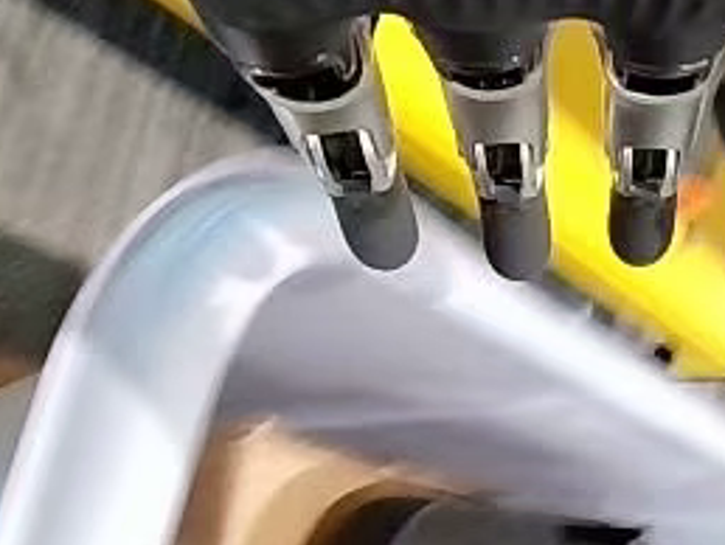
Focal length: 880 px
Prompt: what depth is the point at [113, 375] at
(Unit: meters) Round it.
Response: 0.20 meters.

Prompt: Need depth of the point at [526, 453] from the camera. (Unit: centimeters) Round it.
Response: Depth: 37 centimeters.

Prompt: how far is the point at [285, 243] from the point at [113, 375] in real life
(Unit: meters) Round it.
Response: I'd say 0.05 meters.

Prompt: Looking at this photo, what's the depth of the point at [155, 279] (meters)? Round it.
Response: I'd estimate 0.20 meters.

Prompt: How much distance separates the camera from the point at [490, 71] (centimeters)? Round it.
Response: Around 14 centimeters.

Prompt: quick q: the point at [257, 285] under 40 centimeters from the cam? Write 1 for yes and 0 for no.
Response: 1

